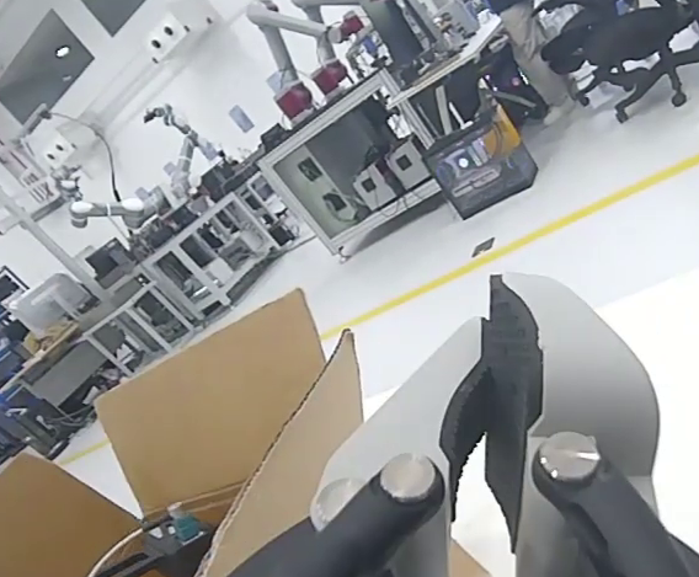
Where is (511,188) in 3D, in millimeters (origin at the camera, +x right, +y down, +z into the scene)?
(821, -523, 3111)

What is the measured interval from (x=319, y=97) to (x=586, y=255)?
98.80 inches

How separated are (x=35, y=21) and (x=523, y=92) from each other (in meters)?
5.117

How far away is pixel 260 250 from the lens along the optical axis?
19.521 ft

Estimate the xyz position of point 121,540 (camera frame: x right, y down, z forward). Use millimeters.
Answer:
(-181, 202, 502)

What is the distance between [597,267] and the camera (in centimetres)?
198.6

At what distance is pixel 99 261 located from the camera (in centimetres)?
594.2

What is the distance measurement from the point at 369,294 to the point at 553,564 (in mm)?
3315

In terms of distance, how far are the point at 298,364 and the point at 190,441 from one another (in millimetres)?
138

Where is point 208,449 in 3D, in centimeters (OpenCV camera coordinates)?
(-11.3, 13.0, 49.6)

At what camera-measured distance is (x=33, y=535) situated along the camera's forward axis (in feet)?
1.567

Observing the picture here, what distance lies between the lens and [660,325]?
529 mm

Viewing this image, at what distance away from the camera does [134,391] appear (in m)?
0.535

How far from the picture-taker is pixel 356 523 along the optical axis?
3.14 inches

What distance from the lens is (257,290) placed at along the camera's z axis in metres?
5.449

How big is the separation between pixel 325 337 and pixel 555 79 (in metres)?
2.226

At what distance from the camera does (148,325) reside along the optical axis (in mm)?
5582

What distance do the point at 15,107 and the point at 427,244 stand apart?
5.386 metres
